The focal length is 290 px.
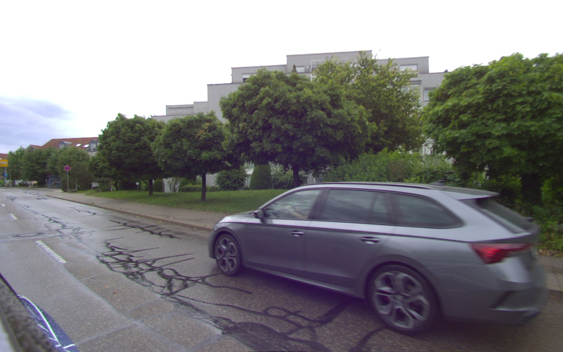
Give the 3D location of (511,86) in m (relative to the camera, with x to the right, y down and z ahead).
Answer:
(4.58, -1.68, 5.72)

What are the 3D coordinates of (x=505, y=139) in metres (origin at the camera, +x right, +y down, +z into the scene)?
(4.48, -0.68, 5.74)

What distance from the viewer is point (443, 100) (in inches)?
292

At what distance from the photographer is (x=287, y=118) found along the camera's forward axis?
935cm

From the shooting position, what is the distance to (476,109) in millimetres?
6078

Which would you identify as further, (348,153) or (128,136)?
(128,136)

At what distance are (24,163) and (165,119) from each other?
44.5 meters

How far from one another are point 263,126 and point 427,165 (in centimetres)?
518

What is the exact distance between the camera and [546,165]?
557cm

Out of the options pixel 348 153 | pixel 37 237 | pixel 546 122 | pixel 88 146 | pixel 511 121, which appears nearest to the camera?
pixel 546 122

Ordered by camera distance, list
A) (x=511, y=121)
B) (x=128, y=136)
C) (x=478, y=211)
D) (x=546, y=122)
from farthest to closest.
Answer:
(x=128, y=136), (x=511, y=121), (x=546, y=122), (x=478, y=211)

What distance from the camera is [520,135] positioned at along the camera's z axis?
5.56 metres

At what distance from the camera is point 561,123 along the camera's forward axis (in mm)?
5062

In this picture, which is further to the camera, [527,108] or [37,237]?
[37,237]

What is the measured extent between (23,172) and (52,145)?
15.0 m

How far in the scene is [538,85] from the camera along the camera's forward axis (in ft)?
17.9

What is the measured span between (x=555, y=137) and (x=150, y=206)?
16675mm

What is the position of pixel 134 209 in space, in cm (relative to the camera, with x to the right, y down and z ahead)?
(-772, 180, 1587)

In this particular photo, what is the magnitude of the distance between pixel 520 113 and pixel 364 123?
499 cm

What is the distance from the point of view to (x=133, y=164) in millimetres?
18710

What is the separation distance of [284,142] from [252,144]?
4.99ft

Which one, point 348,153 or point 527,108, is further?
point 348,153

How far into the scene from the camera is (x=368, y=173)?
28.8 ft
